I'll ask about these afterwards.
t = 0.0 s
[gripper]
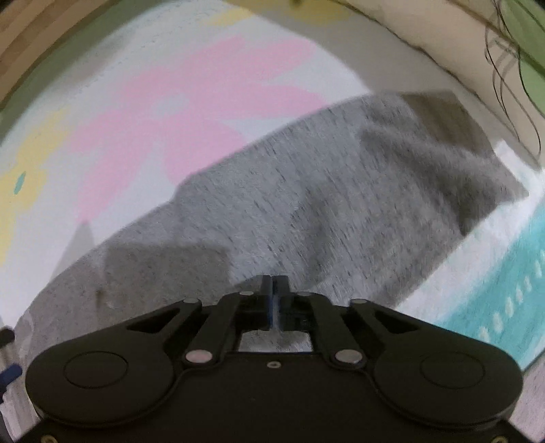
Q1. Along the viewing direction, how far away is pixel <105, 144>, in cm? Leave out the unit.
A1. 16.3

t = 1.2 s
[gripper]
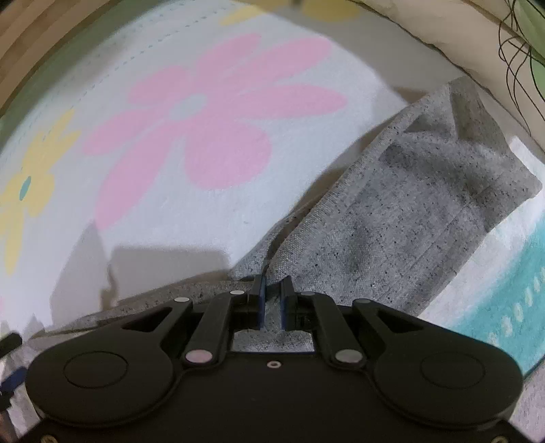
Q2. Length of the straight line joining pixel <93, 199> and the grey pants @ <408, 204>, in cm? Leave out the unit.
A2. 24.2

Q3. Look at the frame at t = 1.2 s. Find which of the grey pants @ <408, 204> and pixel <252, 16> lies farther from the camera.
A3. pixel <252, 16>

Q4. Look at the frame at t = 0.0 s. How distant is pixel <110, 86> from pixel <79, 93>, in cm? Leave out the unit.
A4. 7.0

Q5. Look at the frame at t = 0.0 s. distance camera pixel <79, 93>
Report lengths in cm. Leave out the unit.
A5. 19.8

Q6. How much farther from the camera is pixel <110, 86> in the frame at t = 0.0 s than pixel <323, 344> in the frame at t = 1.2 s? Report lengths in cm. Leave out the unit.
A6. 11.8

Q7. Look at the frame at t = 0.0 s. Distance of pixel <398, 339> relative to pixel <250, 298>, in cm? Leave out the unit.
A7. 5.9

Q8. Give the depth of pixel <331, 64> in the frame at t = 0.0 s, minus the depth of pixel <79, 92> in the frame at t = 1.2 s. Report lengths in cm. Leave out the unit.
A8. -8.7

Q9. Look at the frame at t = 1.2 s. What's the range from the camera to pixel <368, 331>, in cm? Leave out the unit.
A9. 7.2

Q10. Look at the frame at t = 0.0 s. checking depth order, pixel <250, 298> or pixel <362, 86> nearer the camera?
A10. pixel <250, 298>

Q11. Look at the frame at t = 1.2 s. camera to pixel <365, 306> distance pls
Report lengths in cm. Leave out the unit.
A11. 8.6

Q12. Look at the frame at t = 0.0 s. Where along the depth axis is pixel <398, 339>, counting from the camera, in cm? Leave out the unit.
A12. 6.2

